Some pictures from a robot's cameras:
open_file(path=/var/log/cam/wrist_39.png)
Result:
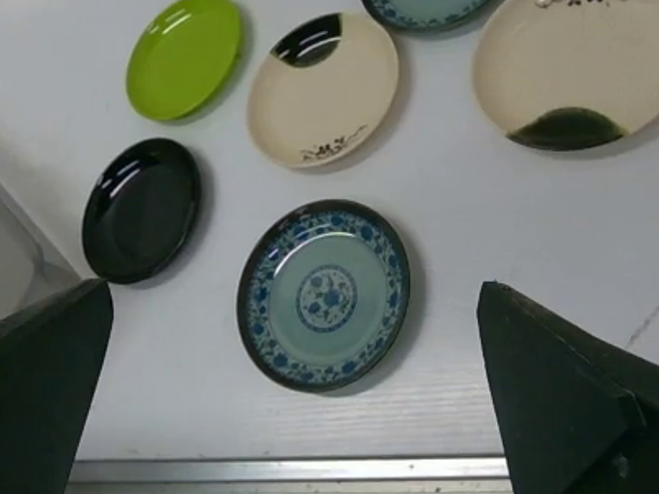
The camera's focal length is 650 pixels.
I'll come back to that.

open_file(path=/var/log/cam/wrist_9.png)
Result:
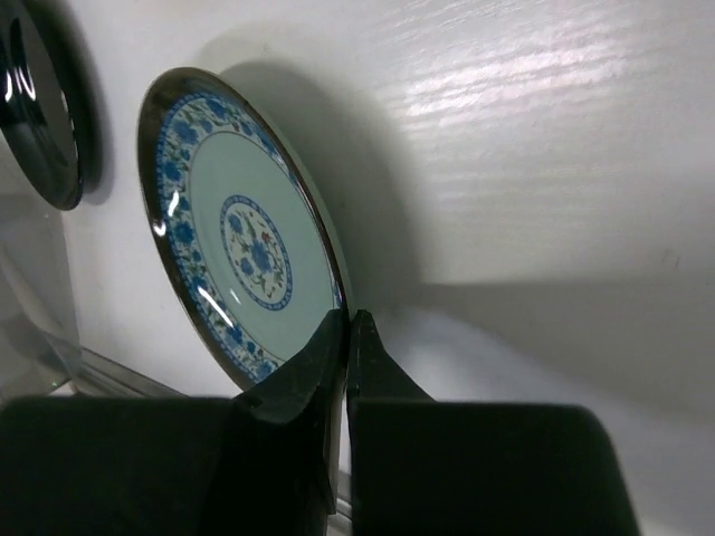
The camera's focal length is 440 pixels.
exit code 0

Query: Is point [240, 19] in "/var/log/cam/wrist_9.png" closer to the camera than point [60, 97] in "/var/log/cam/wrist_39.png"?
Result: Yes
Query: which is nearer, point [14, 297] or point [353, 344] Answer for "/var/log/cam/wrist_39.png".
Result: Point [353, 344]
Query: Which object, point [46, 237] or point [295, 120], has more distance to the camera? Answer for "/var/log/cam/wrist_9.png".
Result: Point [46, 237]
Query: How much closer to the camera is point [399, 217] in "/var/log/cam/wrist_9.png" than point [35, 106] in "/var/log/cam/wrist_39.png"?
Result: 25.4 in
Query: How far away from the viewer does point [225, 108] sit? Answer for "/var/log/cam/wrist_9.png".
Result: 6.4 in
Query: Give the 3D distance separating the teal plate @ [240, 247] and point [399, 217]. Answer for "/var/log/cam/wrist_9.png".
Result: 3.5 in
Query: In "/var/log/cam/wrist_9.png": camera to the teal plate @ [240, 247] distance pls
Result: 7.9 in
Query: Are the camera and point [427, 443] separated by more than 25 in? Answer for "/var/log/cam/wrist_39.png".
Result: No
